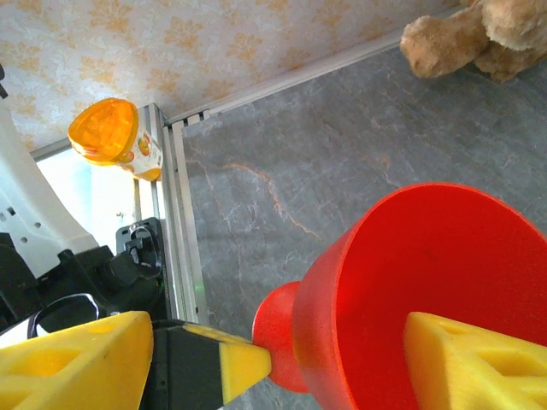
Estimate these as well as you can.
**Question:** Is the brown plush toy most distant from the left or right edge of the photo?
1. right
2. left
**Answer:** 2

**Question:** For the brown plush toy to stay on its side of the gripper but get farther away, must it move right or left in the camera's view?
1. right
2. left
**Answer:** 1

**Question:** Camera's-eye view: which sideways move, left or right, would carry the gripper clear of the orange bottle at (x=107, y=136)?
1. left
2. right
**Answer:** 2

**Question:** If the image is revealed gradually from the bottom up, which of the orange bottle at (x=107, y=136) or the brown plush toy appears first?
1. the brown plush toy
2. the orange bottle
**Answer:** 2

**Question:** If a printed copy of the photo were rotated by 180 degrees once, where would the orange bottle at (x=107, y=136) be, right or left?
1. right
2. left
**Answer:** 1

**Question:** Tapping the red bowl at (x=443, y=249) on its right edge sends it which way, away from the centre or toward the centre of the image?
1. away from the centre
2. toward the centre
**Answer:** 2

